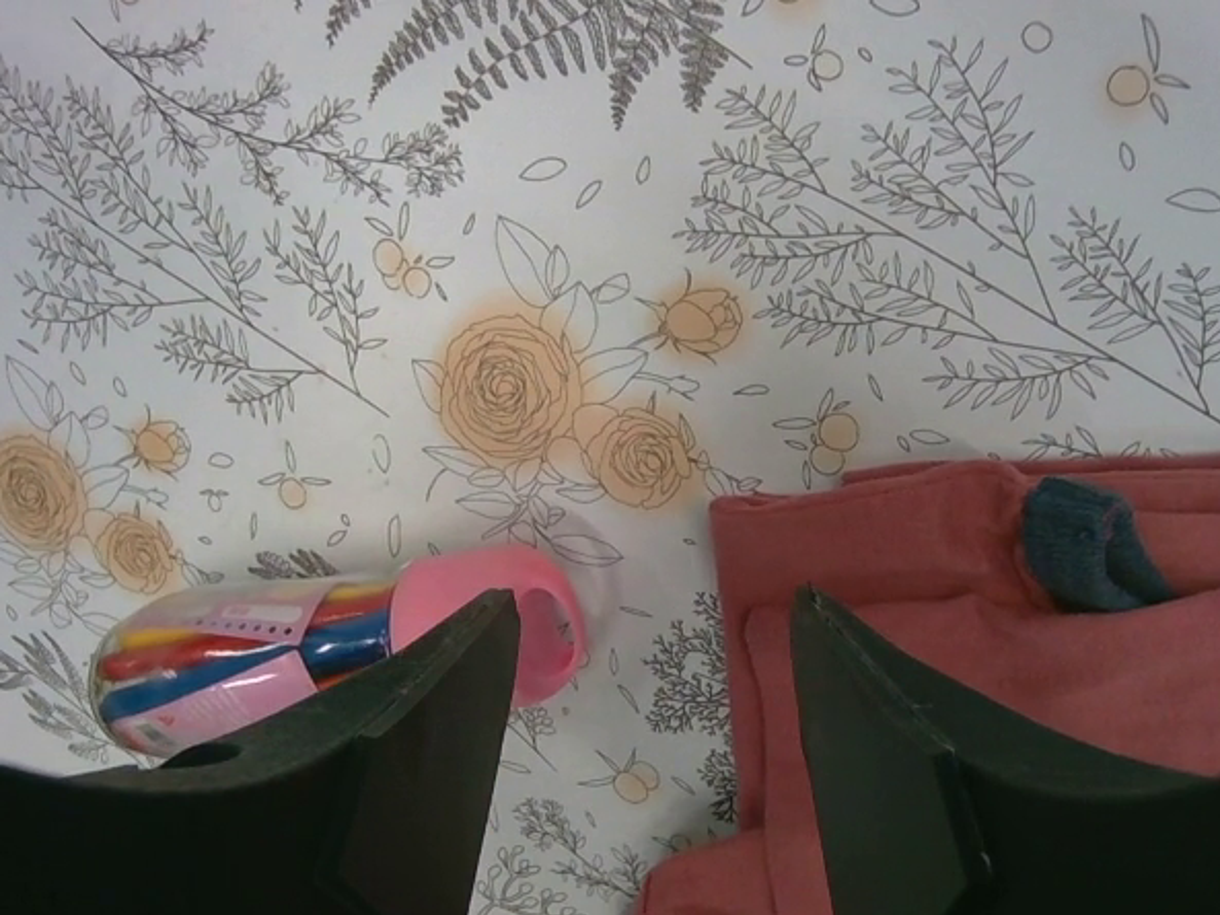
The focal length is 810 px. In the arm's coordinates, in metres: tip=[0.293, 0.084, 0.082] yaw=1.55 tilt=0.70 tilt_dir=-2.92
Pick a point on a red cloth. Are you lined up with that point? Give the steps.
Red cloth: at (1196, 683)
Where the gripper would land if it went straight down: (708, 523)
Offset right in the image ≈ 0.109 m
Offset up in the image ≈ -0.023 m
Image right, in the arm's axes = (cos(yaw), sin(yaw)) = (cos(1.55), sin(1.55)) = (0.021, 1.000)
Image up, in the arm's axes = (-sin(yaw), cos(yaw)) = (-1.000, 0.021)
Move = offset right × image right + offset up × image up = 0.109 × (0.021, 1.000) + (-0.023) × (-1.000, 0.021) = (0.025, 0.109) m
New position = tip + move = (0.293, 0.084) + (0.025, 0.109) = (0.318, 0.193) m
Length of the move = √(0.025² + 0.109²) = 0.112 m
Lined up (within 0.02 m)? 0.112 ≥ 0.02, so no
